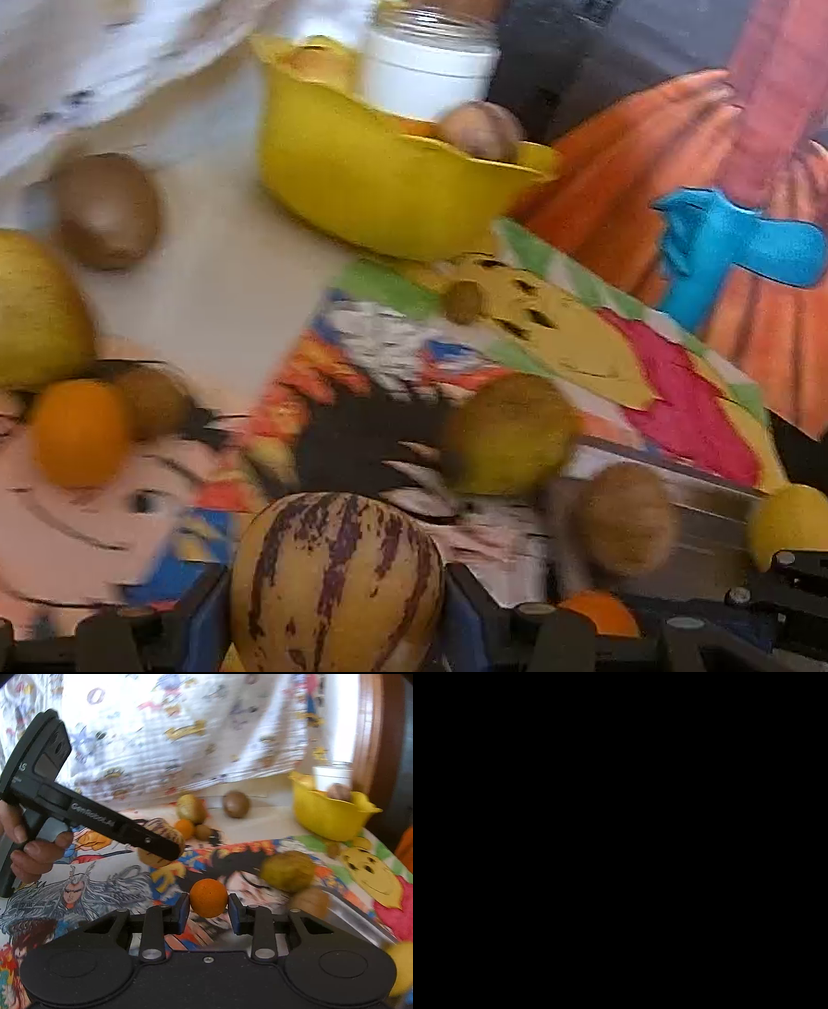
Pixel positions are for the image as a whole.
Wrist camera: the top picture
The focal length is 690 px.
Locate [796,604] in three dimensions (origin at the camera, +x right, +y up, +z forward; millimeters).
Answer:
(123, -79, 180)

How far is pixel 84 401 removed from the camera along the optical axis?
19.2 cm

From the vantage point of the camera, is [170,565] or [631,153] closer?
[170,565]

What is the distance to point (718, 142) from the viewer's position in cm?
74.5

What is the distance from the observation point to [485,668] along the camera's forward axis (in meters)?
0.098

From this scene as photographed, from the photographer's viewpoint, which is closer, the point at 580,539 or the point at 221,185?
the point at 580,539

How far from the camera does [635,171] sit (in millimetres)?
779

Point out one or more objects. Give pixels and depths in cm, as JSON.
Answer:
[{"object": "lemon", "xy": [796, 529], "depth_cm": 31.0}, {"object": "white jar", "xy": [432, 61], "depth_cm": 37.8}, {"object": "brown fruit", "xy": [625, 518], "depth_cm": 26.7}, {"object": "yellow bowl", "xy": [385, 182], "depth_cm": 38.3}, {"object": "yellow-green fruit", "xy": [6, 306], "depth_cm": 19.0}, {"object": "kiwi", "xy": [108, 209], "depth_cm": 28.4}]

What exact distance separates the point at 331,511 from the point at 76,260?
0.228 meters

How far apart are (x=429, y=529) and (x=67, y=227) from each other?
0.206 m

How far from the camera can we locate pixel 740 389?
1.893 ft

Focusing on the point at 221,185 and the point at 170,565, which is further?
the point at 221,185

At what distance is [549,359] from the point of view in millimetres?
442

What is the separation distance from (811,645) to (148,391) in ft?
0.786

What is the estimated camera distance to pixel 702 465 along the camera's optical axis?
0.425m

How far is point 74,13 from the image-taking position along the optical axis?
0.719 feet

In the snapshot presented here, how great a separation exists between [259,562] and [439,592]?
3.6 cm

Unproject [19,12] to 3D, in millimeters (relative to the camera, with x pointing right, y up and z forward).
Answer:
(-111, 99, 161)
